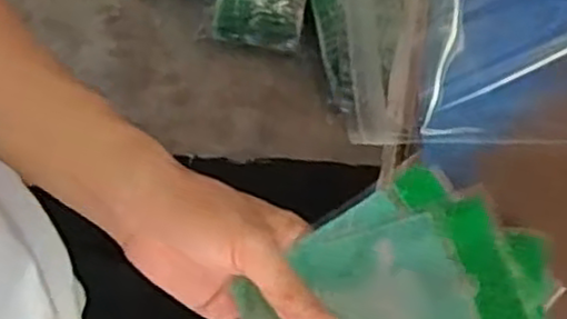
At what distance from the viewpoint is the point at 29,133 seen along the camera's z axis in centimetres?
42.7

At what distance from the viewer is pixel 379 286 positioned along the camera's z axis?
417 mm

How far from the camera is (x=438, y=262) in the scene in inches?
16.21

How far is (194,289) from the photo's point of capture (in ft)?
1.442

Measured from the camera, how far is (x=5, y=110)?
426mm

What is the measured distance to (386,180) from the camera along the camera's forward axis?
0.445 metres

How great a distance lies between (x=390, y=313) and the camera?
40.4cm

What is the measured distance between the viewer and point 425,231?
424 mm

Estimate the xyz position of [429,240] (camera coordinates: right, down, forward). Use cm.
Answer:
(8.1, 4.5, 42.0)

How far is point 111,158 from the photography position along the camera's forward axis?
0.424 metres

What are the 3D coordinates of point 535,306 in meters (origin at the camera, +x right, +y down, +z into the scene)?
(0.126, 0.073, 0.377)
